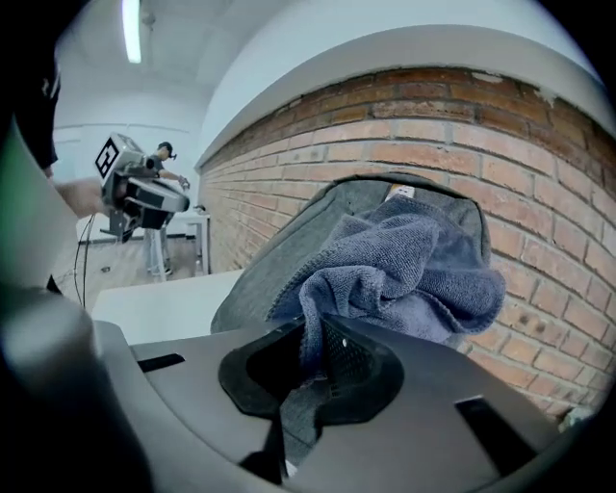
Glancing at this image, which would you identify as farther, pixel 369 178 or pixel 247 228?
pixel 247 228

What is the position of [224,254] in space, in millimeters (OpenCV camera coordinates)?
(-704, 71, 1036)

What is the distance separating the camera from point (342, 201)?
25.1 centimetres

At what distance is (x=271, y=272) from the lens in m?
0.174

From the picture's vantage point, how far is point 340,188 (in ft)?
0.892

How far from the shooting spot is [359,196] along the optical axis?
0.244 m

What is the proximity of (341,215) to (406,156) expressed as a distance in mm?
200

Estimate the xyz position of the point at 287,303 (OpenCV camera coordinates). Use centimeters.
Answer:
(-2.0, 4.4, 10.4)

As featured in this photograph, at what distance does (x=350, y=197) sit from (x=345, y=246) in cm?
17.3

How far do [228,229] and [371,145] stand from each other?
0.982m

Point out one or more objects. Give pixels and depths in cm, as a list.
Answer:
- cloth (413, 273): 10.3 cm
- backpack (280, 270): 17.3 cm

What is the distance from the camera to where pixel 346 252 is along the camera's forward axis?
4.12 inches

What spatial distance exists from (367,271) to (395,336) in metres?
0.047

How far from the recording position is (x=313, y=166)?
406 mm

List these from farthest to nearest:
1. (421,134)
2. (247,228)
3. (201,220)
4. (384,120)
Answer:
(201,220) → (247,228) → (384,120) → (421,134)

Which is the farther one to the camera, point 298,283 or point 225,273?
point 225,273

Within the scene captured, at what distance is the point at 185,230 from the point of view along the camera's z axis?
246.0cm

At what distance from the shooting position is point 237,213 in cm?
80.9
